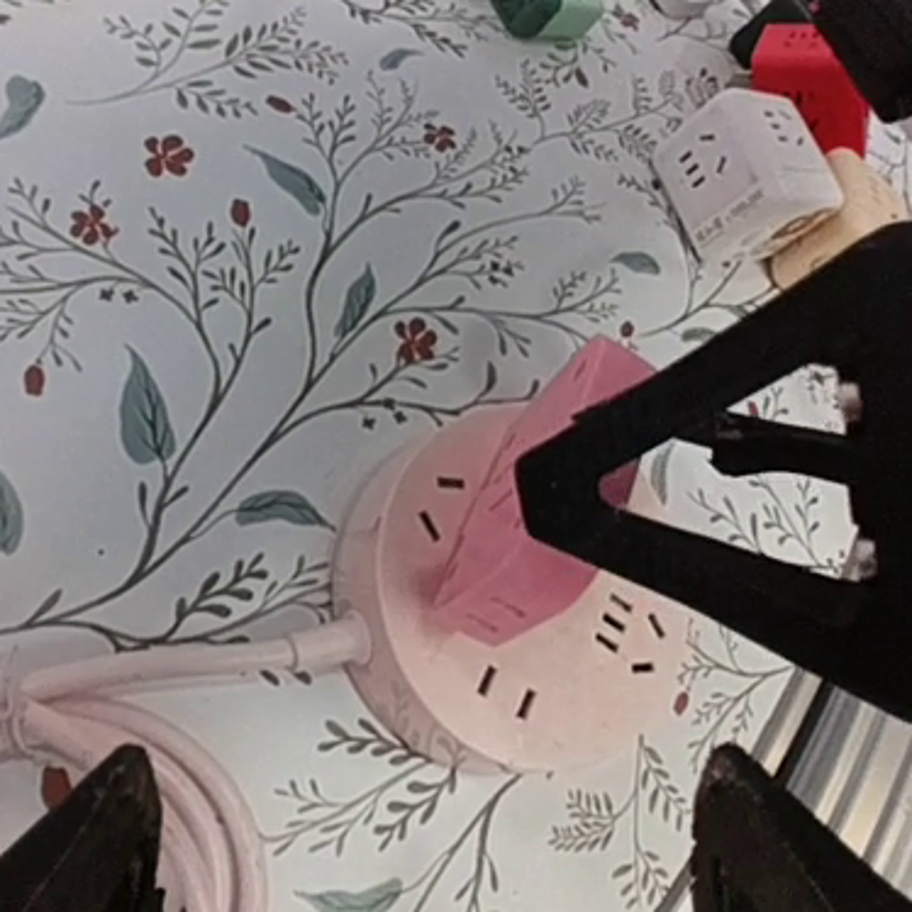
- Is the pink plug at pixel 508,586 more than 5 centimeters off the line the gripper points along? Answer yes or no.
- no
- Without moving the gripper, would the socket at pixel 557,698 need to be moved left to get in line with it? Answer yes or no.
- yes
